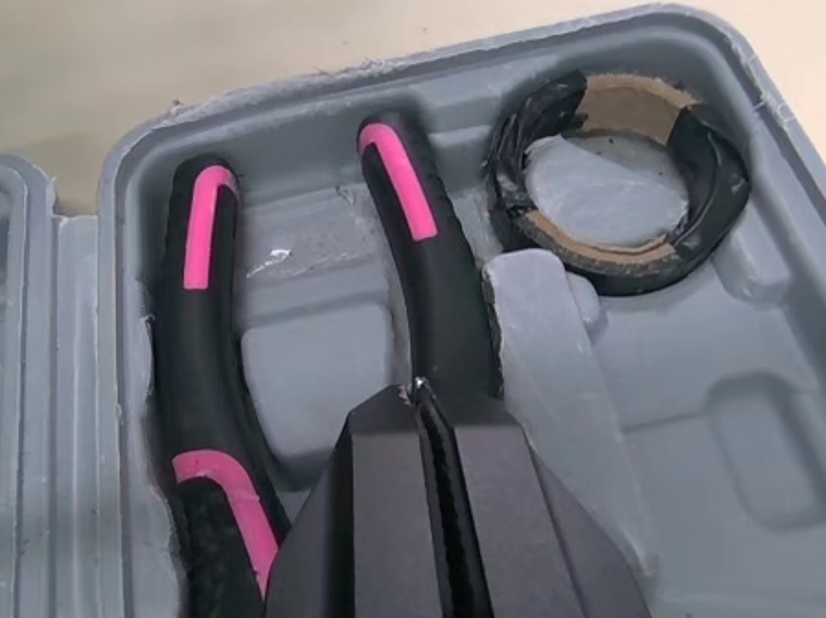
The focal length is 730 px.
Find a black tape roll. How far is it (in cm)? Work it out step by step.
Location: (608, 102)
Opposite edges: (500, 123), (726, 233)
Apparent size = √((726 - 500)² + (233 - 123)²) = 251 px
Physical size ≈ 4.7 cm
Distance from the camera = focal length × physical size / apparent size = 730 × 4.7 / 251 = 13.7 cm
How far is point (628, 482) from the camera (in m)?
0.11
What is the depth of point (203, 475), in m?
0.11
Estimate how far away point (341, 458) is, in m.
0.08
